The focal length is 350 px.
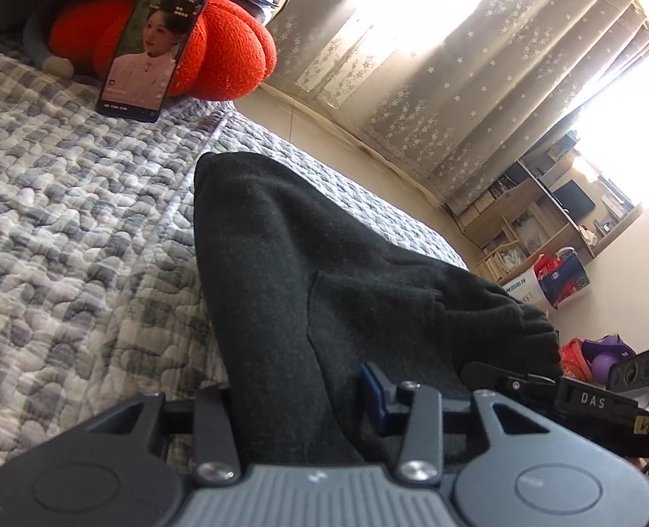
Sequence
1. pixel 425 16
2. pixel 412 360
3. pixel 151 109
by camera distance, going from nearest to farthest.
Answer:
pixel 412 360 < pixel 151 109 < pixel 425 16

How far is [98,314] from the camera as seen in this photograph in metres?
0.175

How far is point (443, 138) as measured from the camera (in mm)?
2127

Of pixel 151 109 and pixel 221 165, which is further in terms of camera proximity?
pixel 151 109

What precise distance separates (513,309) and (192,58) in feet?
1.344

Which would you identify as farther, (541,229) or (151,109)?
(541,229)

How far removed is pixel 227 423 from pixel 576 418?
211mm

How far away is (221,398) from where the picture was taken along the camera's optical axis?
87mm

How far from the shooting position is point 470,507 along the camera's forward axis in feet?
0.152

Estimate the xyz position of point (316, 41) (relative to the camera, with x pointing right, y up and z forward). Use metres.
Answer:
(-0.037, 1.278, 1.689)

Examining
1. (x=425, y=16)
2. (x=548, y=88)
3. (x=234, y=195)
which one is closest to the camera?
(x=234, y=195)

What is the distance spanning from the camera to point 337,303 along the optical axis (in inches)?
6.93

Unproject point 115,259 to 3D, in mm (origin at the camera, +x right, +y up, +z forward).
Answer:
(-143, 5, 207)

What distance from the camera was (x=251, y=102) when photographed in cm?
165.4

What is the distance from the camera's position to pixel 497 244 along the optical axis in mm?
2426

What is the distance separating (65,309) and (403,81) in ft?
7.046

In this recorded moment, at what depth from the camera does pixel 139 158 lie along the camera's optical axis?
0.285 metres

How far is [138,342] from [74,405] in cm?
5.4

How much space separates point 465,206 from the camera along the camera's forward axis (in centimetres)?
247.2

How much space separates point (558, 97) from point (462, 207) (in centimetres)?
119.9

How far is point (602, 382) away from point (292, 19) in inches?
98.94

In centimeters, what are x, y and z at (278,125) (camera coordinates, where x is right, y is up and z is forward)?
(-22.9, 71.0, 166.8)

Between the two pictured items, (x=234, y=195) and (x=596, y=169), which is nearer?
(x=234, y=195)
